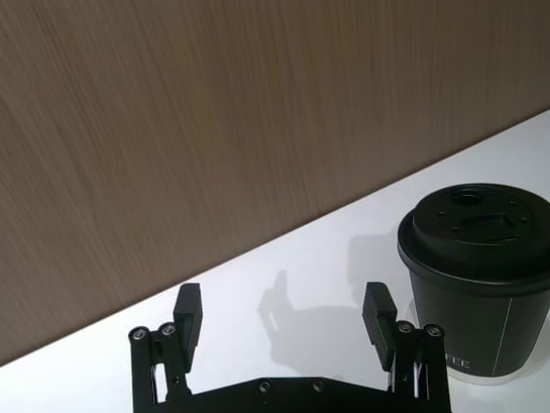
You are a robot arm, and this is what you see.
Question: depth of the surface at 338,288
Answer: The surface at 338,288 sits 34.8 cm from the camera.

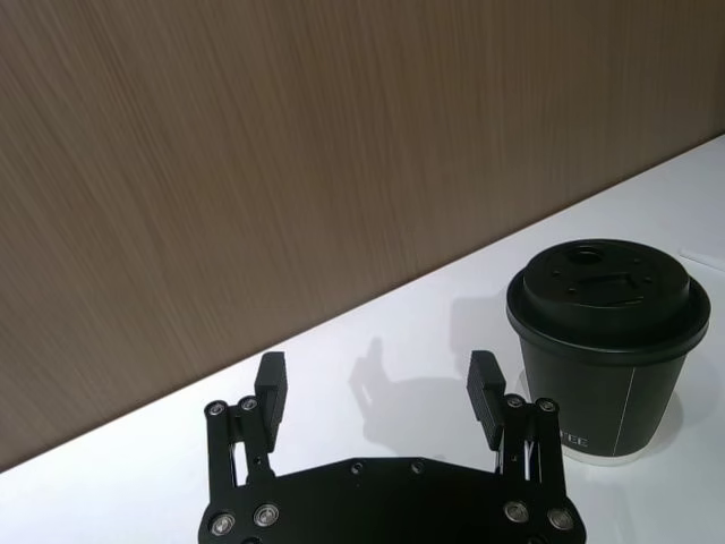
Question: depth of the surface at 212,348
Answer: The surface at 212,348 sits 38.6 cm from the camera.

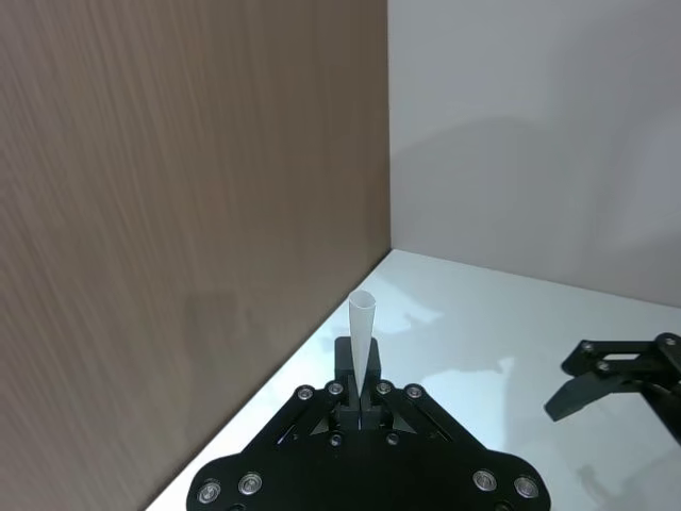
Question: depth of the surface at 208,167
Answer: The surface at 208,167 sits 39.0 cm from the camera.

